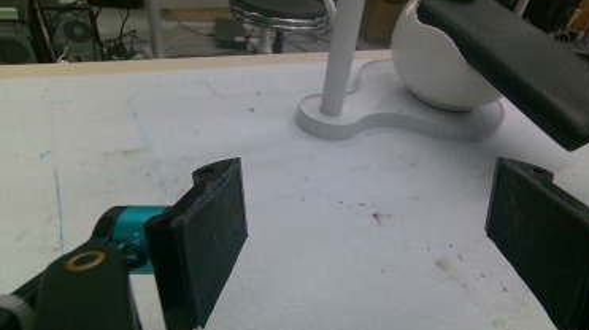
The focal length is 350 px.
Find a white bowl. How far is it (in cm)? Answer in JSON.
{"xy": [442, 70], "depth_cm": 31.1}
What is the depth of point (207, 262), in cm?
7.7
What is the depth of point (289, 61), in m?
0.413
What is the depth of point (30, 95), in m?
0.269
